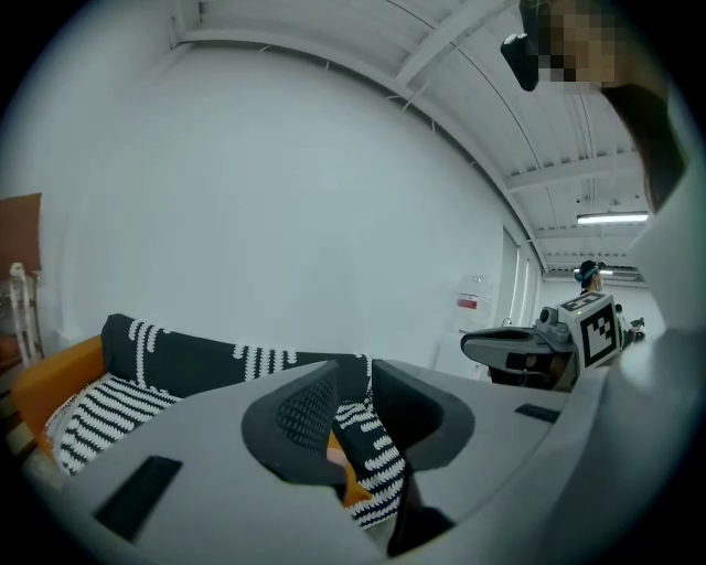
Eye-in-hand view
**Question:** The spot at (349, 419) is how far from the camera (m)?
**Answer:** 0.695 m, roughly.

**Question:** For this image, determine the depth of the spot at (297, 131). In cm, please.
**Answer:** Somewhere near 77.3 cm.

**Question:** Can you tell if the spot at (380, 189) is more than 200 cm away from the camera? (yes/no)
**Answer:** No.

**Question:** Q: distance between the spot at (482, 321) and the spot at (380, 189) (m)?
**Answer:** I get 1.240 m.

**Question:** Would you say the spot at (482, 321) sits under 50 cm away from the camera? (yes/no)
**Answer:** No.

